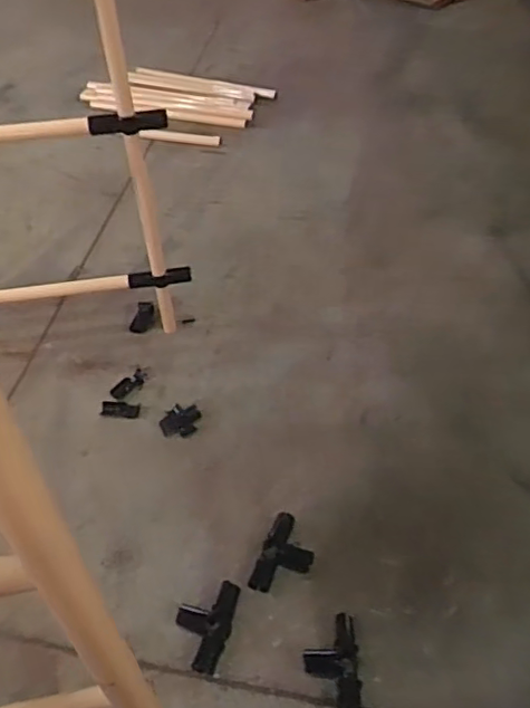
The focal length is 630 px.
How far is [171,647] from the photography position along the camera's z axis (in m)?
0.966

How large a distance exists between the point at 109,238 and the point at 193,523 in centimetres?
85.2

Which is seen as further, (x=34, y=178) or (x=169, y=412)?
(x=34, y=178)

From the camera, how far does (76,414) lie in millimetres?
1251

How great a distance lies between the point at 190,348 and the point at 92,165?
0.937 meters

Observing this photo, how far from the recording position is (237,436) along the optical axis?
50.41 inches

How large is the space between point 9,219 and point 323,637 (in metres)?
1.367

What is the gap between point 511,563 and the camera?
112.1 centimetres

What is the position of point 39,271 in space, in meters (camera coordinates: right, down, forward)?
(-0.584, -0.212, 1.623)

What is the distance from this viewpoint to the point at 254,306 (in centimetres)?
155.6

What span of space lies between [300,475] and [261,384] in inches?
7.91

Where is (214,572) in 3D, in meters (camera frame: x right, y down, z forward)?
(-0.083, 0.361, 1.036)

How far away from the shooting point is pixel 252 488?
1.154m

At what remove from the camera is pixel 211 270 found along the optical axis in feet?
4.927

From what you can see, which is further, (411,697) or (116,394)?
(116,394)

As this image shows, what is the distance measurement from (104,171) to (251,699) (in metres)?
1.656

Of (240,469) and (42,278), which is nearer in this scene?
(240,469)

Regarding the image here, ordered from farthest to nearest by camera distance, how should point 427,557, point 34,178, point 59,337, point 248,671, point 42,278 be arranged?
1. point 34,178
2. point 42,278
3. point 59,337
4. point 427,557
5. point 248,671

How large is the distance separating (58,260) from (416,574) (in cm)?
115.0

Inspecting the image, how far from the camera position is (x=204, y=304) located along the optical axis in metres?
1.474

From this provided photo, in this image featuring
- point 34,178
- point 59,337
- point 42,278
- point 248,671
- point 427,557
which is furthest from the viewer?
point 34,178

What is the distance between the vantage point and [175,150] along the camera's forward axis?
2009 millimetres

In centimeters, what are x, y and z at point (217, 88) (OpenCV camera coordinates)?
(-16.8, -92.7, 220.1)
